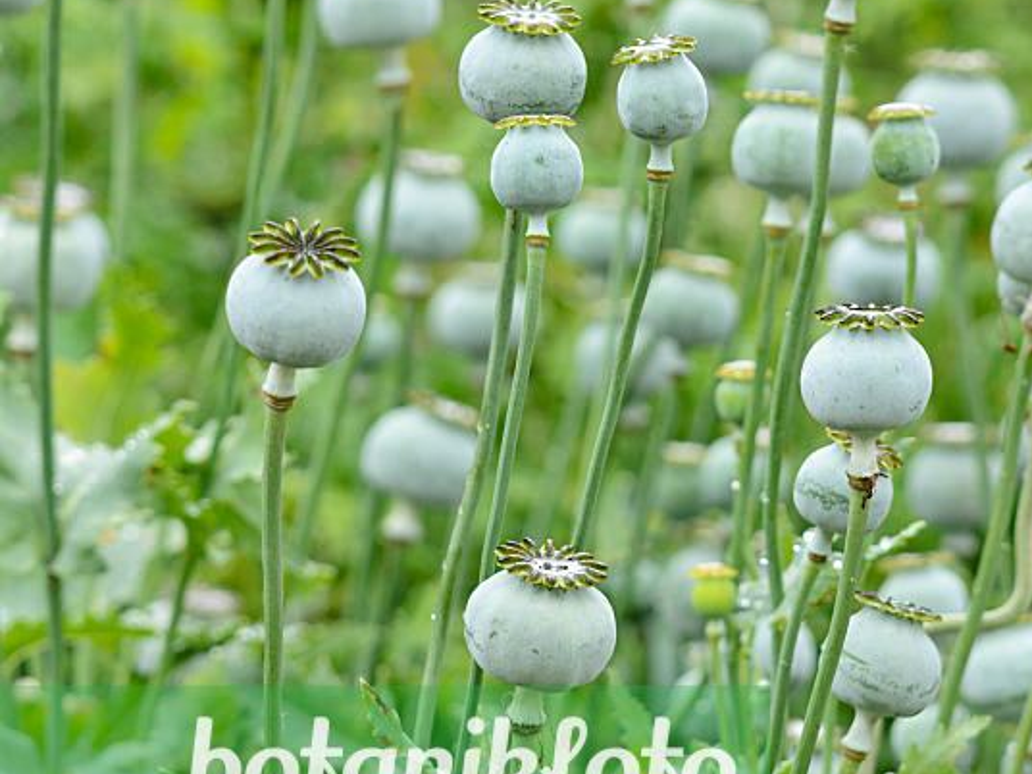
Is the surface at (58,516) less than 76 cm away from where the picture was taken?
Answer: nope
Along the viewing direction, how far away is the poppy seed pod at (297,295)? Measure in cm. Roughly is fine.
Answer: roughly 94 cm
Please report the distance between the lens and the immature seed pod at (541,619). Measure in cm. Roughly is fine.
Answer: roughly 93 cm
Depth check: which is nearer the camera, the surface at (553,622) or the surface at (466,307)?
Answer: the surface at (553,622)
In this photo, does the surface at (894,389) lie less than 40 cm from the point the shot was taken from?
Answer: nope
